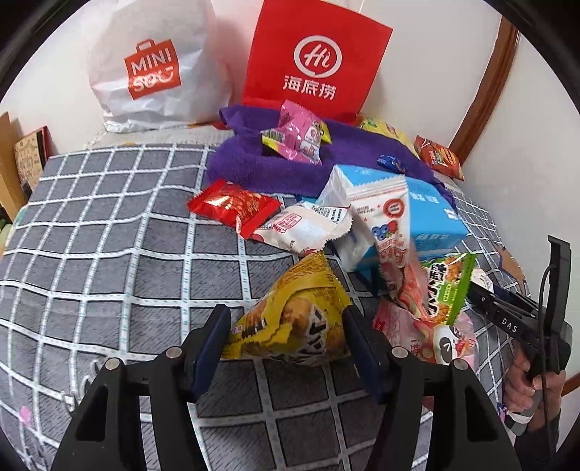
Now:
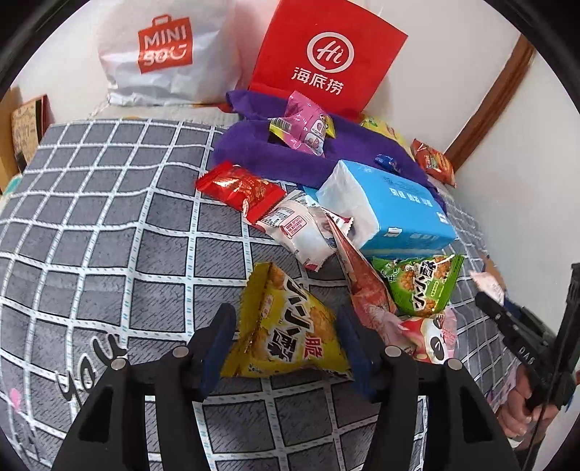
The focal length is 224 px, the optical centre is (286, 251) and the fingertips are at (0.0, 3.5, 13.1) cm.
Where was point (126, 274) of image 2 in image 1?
[123, 299]
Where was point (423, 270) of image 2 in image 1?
[433, 274]
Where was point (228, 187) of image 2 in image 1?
[221, 205]
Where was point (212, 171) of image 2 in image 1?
[205, 191]
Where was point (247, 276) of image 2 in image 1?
[243, 296]
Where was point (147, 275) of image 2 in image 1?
[144, 300]
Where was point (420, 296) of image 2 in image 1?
[432, 302]
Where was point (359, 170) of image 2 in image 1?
[355, 173]
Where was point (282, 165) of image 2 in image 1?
[278, 177]
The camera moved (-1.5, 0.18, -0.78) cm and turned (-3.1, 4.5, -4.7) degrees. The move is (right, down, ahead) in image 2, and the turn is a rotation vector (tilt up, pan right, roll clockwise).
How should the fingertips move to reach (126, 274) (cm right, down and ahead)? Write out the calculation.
In image 1: (123, 299)
Lens distortion: too large to triangulate
Depth by eye ≈ 11.8 cm
Right of the camera ≈ -10.4 cm
Down from the camera ≈ 1.5 cm
Offset = (right, down, depth) − fingertips = (-10.4, 1.5, 11.8) − (0.0, 3.5, 13.1) = (-10.4, -2.0, -1.3) cm
Between the fingers? no
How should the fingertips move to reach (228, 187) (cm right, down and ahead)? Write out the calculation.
In image 1: (221, 205)
Lens distortion: small
With the camera's turn undone = (221, 205) rotated by (3.1, -4.5, 4.7) degrees = (205, 185)
Shift in x = 205 − 228 = -23 px
Pixels from centre = 205 − 286 = -81 px
Depth = (focal length × move right − pixels from centre × move ahead) / shift = (224 × (-1.5) − (-81) × (-0.78)) / (-23) = (-336 − 63.18) / (-23) = -399.18 / (-23) = 17.4 cm
Right of the camera ≈ -4.7 cm
Down from the camera ≈ -5.3 cm
Offset = (right, down, depth) − fingertips = (-4.7, -5.3, 17.4) − (0.0, 3.5, 13.1) = (-4.7, -8.8, 4.3) cm
Between the fingers? no
